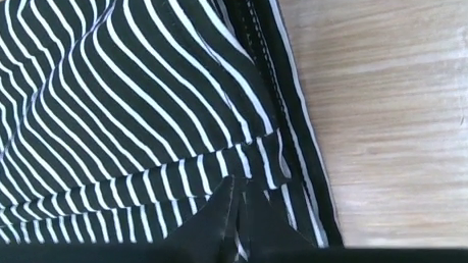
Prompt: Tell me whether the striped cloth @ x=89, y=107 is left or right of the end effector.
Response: left

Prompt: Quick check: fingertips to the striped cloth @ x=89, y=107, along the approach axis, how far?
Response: 49 mm

